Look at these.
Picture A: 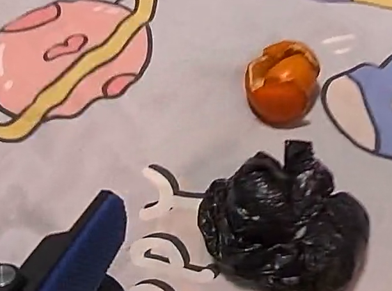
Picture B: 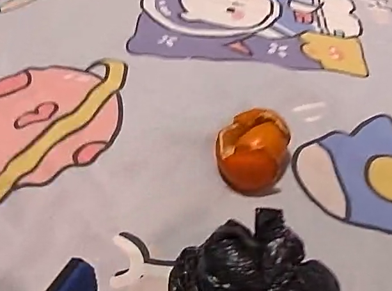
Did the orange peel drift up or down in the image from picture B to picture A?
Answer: Up
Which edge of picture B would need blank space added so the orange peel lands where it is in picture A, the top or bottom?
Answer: Bottom
